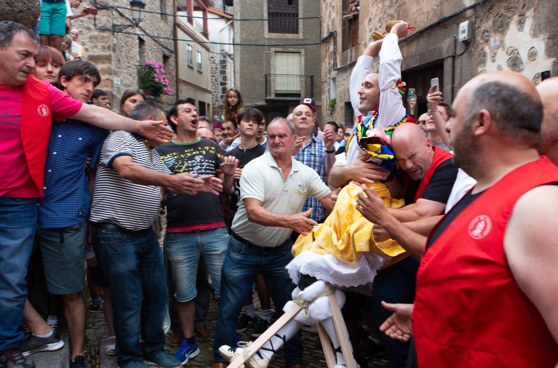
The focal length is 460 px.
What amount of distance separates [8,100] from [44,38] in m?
3.01

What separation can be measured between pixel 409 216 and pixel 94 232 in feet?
7.70

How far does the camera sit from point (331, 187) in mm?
3006

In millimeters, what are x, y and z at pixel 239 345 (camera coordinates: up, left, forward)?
(-1070, 256, 3117)

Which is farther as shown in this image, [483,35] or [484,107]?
[483,35]

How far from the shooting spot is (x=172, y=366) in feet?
12.1

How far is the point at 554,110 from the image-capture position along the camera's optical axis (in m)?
1.86

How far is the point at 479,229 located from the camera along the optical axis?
1.35m

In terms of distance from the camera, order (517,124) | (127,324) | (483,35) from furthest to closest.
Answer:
(483,35)
(127,324)
(517,124)

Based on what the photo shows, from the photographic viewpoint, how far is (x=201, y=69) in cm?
2619

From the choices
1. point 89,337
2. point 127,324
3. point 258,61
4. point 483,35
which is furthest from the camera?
point 258,61

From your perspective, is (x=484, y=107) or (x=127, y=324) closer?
(x=484, y=107)

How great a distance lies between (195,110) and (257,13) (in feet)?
68.7

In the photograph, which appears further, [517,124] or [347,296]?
[347,296]

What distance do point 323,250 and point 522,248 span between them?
160 centimetres

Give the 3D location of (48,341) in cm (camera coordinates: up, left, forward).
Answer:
(-111, 163, 340)

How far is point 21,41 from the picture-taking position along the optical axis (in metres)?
2.94

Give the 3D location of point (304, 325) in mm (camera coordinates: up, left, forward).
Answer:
(-888, -164, 2925)

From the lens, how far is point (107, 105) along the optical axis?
508 centimetres

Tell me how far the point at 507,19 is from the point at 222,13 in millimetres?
25636

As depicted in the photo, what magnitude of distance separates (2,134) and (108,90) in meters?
10.4

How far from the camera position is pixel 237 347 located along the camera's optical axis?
350 cm

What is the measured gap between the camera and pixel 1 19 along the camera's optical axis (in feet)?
13.3
